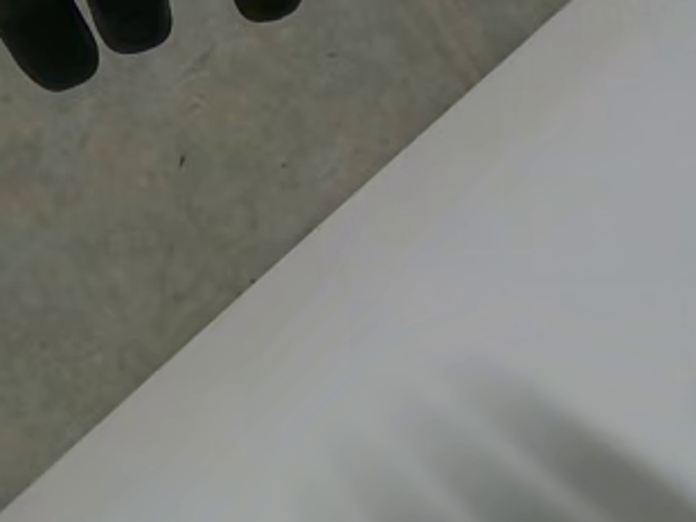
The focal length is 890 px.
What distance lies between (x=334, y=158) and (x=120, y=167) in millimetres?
151

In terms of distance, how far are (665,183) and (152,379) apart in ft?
1.316

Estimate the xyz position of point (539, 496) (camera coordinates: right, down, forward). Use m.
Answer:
(0.057, 0.070, 0.259)

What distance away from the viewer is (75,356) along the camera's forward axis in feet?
2.046

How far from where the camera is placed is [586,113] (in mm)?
475

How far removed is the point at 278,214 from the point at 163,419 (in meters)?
0.177

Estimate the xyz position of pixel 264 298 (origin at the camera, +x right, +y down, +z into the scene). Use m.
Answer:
(-0.055, 0.025, 0.598)

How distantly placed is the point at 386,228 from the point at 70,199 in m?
0.219

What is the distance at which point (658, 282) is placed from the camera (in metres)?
0.305

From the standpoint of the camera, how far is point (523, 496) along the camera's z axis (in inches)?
10.39

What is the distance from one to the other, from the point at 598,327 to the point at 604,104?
198 mm

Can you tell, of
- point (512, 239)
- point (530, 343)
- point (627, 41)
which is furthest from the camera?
point (627, 41)

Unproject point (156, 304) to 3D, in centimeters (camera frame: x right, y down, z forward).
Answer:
(-13.5, 3.1, 63.3)

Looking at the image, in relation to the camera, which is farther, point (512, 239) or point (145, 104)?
point (145, 104)

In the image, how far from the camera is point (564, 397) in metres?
0.289

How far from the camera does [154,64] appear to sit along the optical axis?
0.603 metres

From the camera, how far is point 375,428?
35.8 centimetres

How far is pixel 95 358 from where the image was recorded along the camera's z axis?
627 millimetres

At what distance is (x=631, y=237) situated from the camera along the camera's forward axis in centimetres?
34.1

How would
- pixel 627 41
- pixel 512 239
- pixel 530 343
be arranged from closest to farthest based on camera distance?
pixel 530 343 → pixel 512 239 → pixel 627 41

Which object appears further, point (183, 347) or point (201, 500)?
point (183, 347)

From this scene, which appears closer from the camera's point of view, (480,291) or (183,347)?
(480,291)

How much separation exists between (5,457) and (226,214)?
0.228 m
